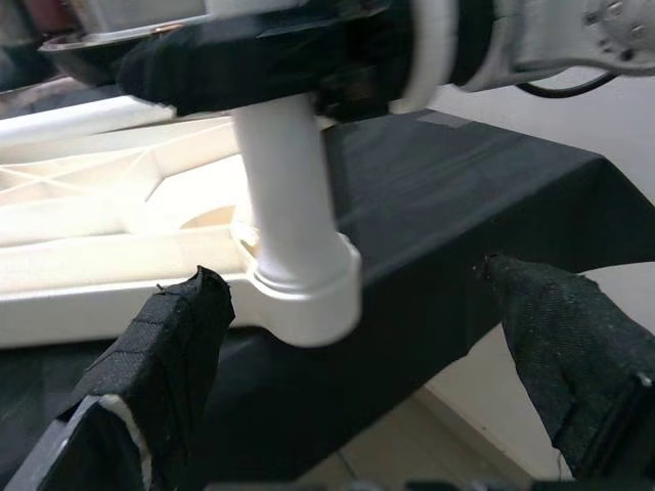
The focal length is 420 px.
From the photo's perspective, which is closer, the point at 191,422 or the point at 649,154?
the point at 191,422

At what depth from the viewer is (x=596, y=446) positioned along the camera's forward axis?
6.6cm

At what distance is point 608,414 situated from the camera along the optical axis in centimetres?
6.4

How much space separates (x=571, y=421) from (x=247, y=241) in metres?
0.196

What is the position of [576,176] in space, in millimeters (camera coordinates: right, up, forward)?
(219, 65, 357)

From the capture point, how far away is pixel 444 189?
1.163 ft

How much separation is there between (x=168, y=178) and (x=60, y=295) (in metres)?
0.185

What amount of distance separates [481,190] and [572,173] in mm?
88

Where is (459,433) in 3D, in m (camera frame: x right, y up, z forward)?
(0.278, -0.389, 0.868)

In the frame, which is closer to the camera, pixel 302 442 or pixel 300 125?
pixel 300 125

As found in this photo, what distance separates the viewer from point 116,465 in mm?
62

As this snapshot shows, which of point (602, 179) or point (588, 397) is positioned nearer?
point (588, 397)

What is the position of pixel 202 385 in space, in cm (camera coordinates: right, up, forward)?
(-2.6, -2.8, 8.5)

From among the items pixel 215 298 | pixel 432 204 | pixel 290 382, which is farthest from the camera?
pixel 432 204

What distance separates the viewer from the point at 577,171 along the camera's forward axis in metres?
0.360

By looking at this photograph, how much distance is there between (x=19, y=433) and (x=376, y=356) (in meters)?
0.199

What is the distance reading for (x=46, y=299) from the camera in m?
0.226

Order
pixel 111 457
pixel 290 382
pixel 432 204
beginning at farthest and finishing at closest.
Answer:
1. pixel 432 204
2. pixel 290 382
3. pixel 111 457

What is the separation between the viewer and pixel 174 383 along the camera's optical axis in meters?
0.073

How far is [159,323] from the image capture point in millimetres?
74

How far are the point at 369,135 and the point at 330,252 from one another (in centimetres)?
29.1

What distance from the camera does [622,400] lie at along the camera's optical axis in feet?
0.203
